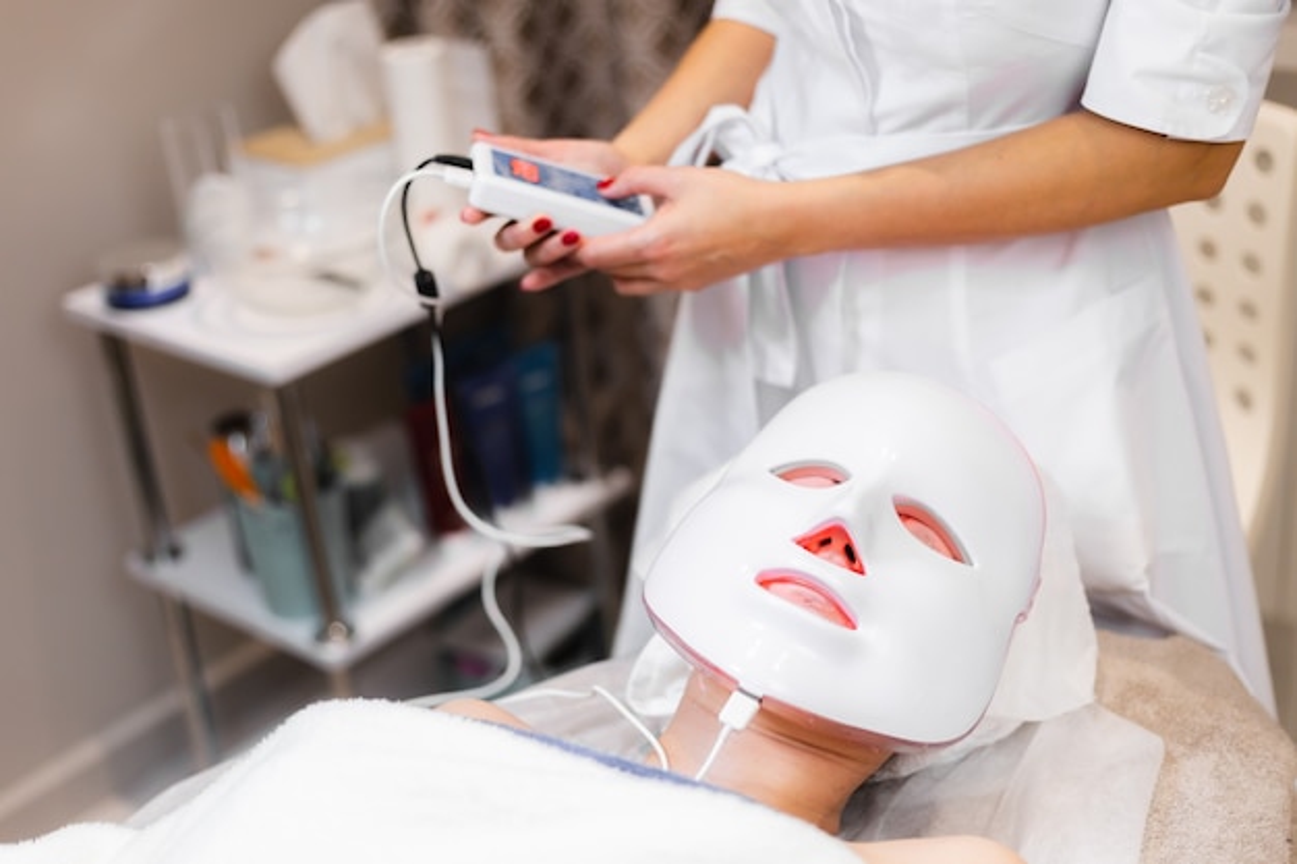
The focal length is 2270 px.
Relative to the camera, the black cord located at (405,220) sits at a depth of 1.4 meters.
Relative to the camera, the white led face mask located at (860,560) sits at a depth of 1.2 meters.
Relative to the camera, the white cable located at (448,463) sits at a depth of 1.5 meters.
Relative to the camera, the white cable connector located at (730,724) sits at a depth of 1.2 meters.
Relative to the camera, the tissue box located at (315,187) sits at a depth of 2.0 meters.
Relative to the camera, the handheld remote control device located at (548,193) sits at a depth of 1.4 meters.
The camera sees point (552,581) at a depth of 2.4 meters.
